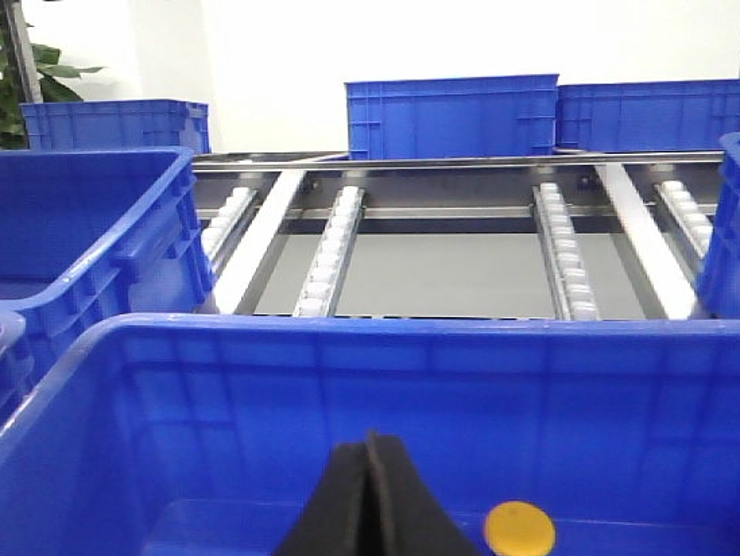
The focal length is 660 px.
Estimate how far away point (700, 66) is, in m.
2.262
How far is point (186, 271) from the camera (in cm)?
70.6
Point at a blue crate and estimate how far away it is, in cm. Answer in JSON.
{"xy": [665, 115], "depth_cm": 167.9}
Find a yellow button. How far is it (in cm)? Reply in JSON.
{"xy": [518, 529], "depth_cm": 37.1}
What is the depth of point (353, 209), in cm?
100.2
